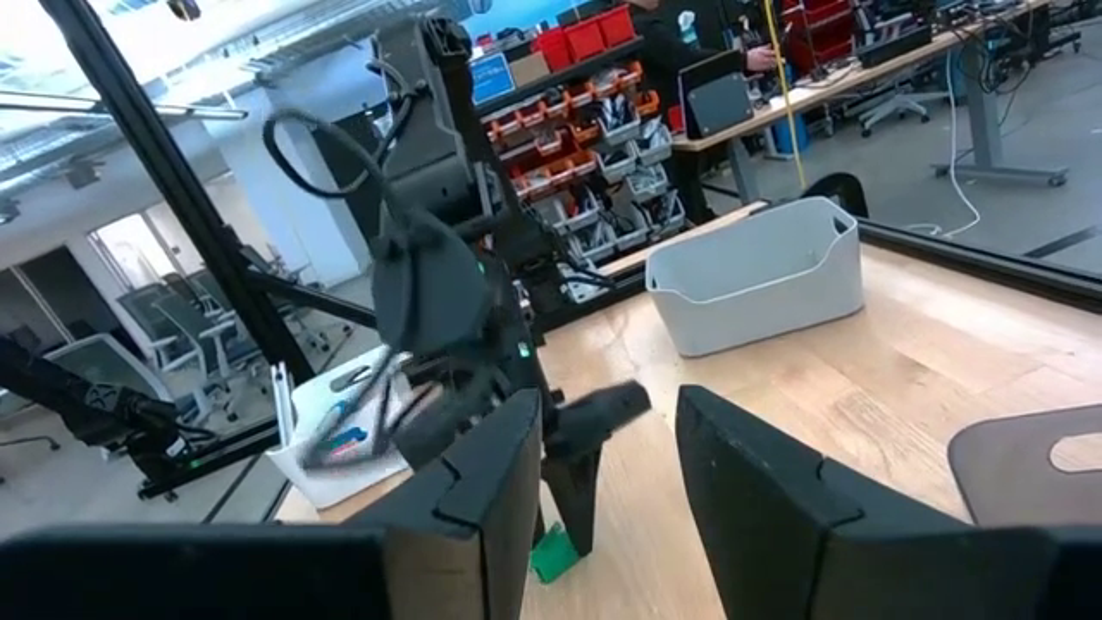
**Question:** Quick check: width of the grey bin near column 717, row 300?
**Answer:** ~181 millimeters.

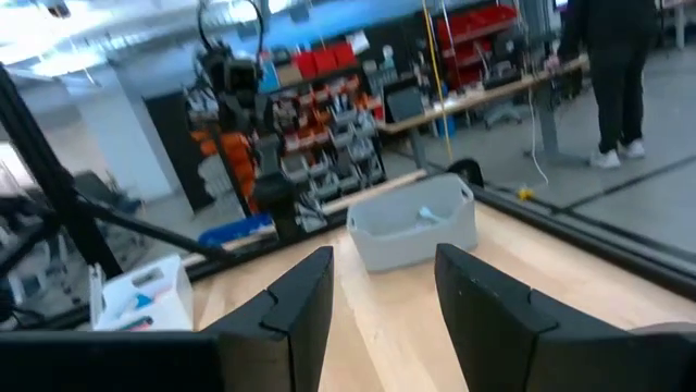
**Question:** Quick check: width of the white bin near column 397, row 237?
**Answer:** ~182 millimeters.

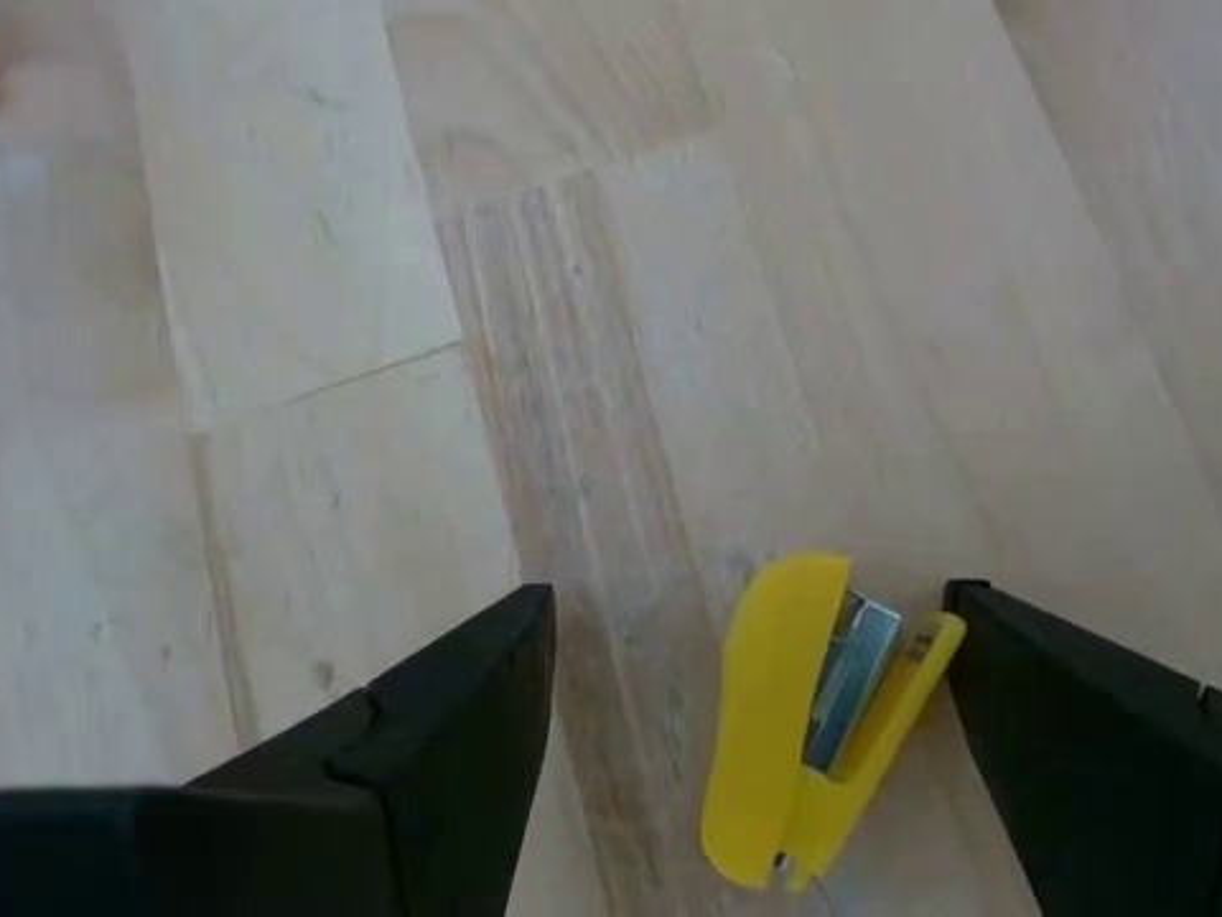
**Question:** Quick check: width of the yellow stapler?
**Answer:** ~20 millimeters.

